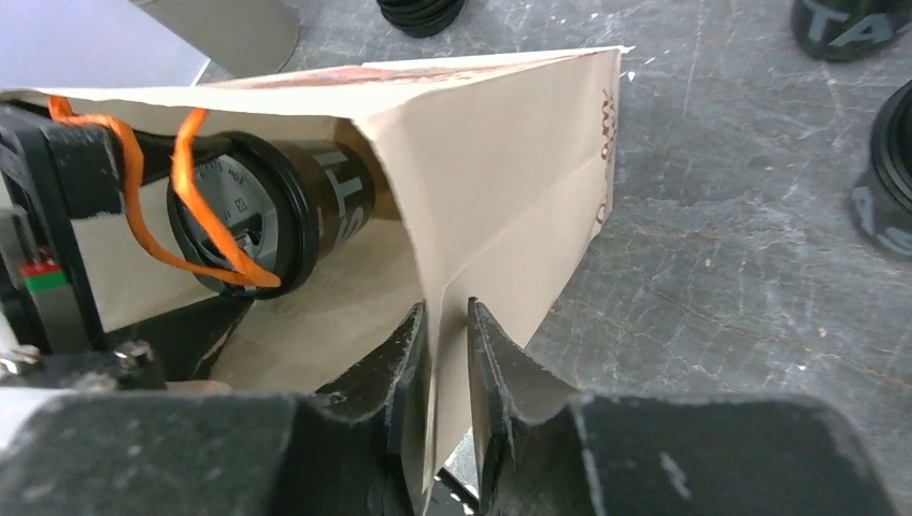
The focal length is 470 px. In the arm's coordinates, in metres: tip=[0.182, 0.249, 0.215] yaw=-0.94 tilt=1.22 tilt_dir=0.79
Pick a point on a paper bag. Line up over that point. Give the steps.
Paper bag: pixel (485, 128)
Spot straight below the gripper: (448, 311)
Gap right in the image ≈ 0.018 m
Gap up in the image ≈ 0.056 m
Image right, in the arm's axes = (cos(yaw), sin(yaw)) = (cos(-0.94), sin(-0.94)) = (0.590, -0.808)
Image up, in the arm's axes = (-sin(yaw), cos(yaw)) = (0.808, 0.590)
Move = gap right * image right + gap up * image up = 0.018 * (0.590, -0.808) + 0.056 * (0.808, 0.590) = (0.056, 0.018) m
Target = tip + move = (0.182, 0.249) + (0.056, 0.018) = (0.238, 0.267) m
Length of the move = sqrt(0.056^2 + 0.018^2) = 0.059 m
Already lined up (within 0.02 m)? 0.059 >= 0.02, so no
